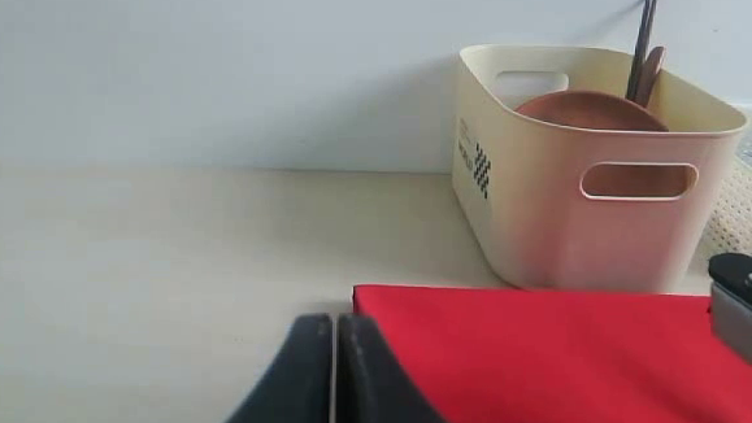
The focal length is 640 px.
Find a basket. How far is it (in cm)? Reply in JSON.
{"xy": [548, 235], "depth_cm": 46.9}
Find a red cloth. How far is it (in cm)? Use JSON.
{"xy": [609, 401], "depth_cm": 35.3}
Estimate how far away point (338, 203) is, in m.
0.638
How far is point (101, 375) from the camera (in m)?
0.410
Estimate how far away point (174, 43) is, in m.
0.641
